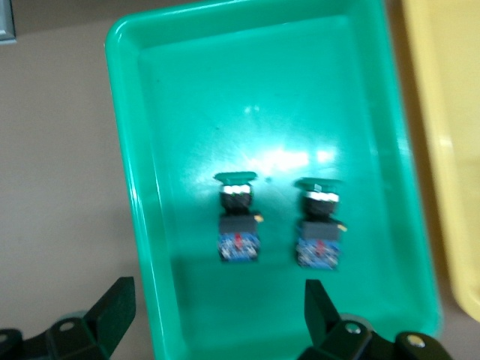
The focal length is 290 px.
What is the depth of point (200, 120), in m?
0.282
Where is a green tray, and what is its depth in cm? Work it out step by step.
Pixel: (271, 90)
Endpoints: (129, 200), (411, 154)
Size in the image = √((411 - 129)² + (200 - 154)²) = 286 px
True size ≈ 25.1 cm
Distance from the camera = focal length · true size / size in the image = 290 · 25.1 / 286 = 25.5 cm
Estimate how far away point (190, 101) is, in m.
0.283
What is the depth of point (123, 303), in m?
0.135
